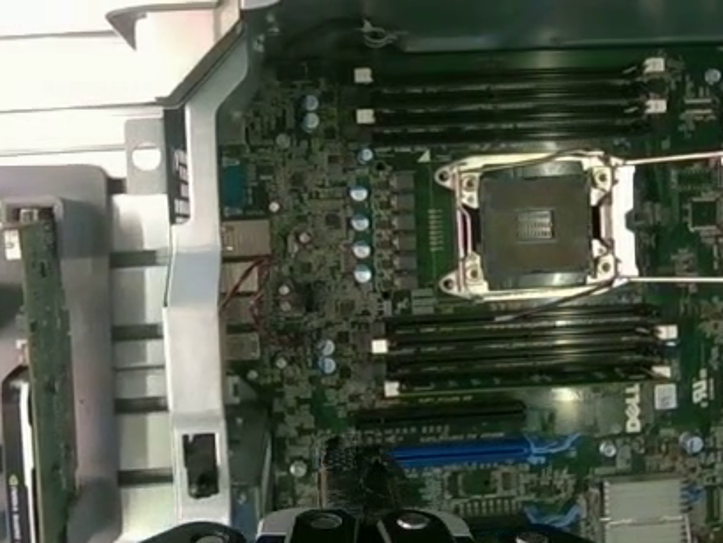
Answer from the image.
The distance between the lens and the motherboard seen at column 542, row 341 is 36.8 centimeters.
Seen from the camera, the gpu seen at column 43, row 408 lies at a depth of 29.8 centimeters.
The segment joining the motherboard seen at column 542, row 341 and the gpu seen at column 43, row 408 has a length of 24.5 centimeters.
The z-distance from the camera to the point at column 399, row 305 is 36.3 centimeters.
